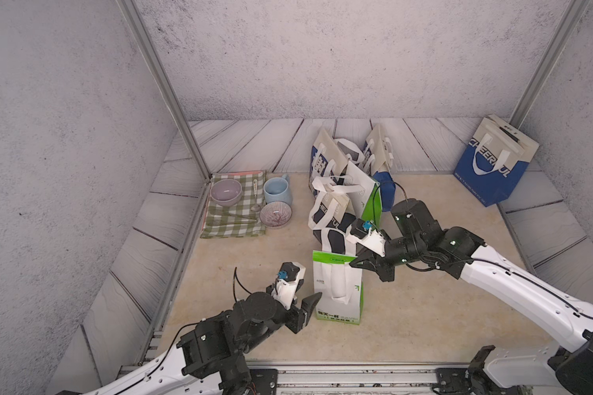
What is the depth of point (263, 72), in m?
0.950
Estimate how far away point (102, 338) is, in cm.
70.8
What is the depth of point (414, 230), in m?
0.578
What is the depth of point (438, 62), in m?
0.926
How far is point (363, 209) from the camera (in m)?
0.895
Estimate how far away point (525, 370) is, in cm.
53.6
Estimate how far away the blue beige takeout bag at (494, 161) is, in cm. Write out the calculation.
Opposite edges: (473, 197), (514, 125)
Real size ≈ 29.0 cm
Size in pixels = √((514 − 473)² + (197 − 125)²) = 83 px
Focal length ≈ 300 px
Distance from the camera = focal length × real size / size in pixels = 300 × 29.0 / 83 = 104.8 cm
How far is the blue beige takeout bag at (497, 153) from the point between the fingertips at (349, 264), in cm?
66.7
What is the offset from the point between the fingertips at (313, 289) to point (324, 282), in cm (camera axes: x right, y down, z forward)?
2.7, -1.7, 0.0
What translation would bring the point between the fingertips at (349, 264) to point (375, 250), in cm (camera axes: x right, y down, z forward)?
5.0, -4.9, -8.0
